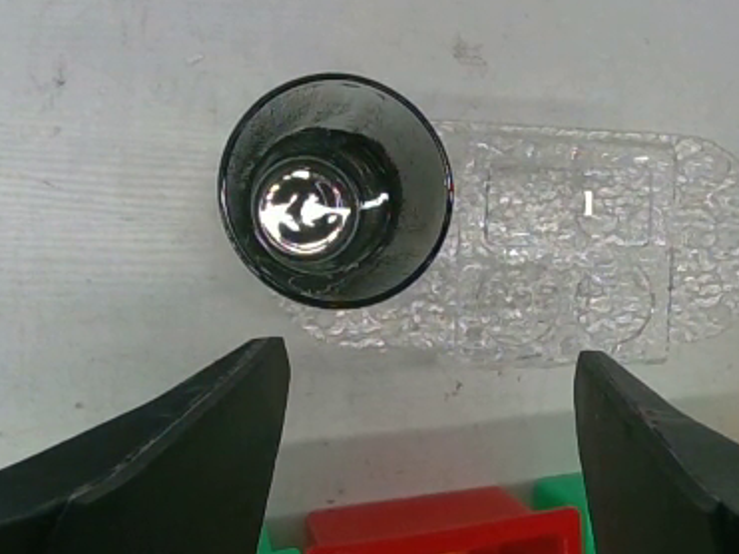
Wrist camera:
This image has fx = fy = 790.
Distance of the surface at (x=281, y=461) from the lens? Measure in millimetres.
Estimated at 387 millimetres.
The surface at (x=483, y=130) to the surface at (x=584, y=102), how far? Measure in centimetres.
Roughly 6.2 centimetres in a straight line.
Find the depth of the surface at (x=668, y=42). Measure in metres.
Estimated at 0.426 metres.
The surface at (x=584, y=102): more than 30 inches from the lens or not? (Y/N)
N
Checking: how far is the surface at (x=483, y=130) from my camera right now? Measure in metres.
0.404 metres or so.
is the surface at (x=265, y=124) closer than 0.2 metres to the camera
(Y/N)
N
